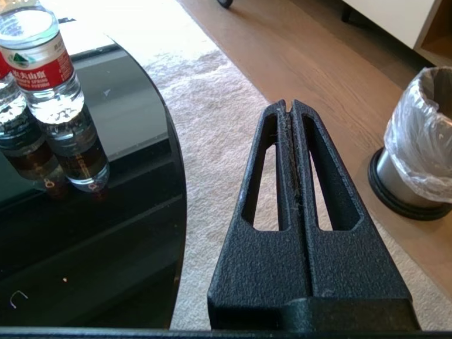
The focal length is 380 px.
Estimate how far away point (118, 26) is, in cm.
137.8
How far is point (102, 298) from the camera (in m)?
0.34
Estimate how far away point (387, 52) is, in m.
1.37
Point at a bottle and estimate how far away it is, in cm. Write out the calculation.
Location: (22, 21)
Edge pixels: (15, 77), (66, 52)
Span in the image = sqrt((66 - 15)^2 + (77 - 52)^2) = 57 px
Physical span ≈ 5.6 cm
Distance = focal length * physical span / span in the image = 380 * 5.6 / 57 = 37.3 cm
